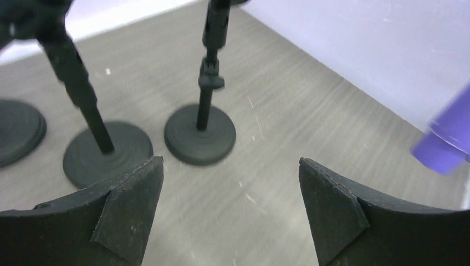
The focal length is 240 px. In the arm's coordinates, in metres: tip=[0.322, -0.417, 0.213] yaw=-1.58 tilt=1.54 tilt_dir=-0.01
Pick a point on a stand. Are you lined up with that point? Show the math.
Stand: pixel (23, 127)
Spot straight below the gripper: (203, 241)
Offset right in the image ~ -0.252 m
Offset up in the image ~ 0.125 m
Image right, in the arm's axes = (cos(yaw), sin(yaw)) = (cos(-1.58), sin(-1.58)) = (-0.009, -1.000)
Image up, in the arm's axes = (-sin(yaw), cos(yaw)) = (1.000, -0.009)
Move = offset right * image right + offset up * image up = -0.252 * (-0.009, -1.000) + 0.125 * (1.000, -0.009) = (0.127, 0.251) m
Goal = tip + move = (0.322, -0.417) + (0.127, 0.251) = (0.449, -0.166) m
Length of the move = sqrt(0.127**2 + 0.251**2) = 0.281 m
Lined up (within 0.02 m)? 0.281 >= 0.02, so no
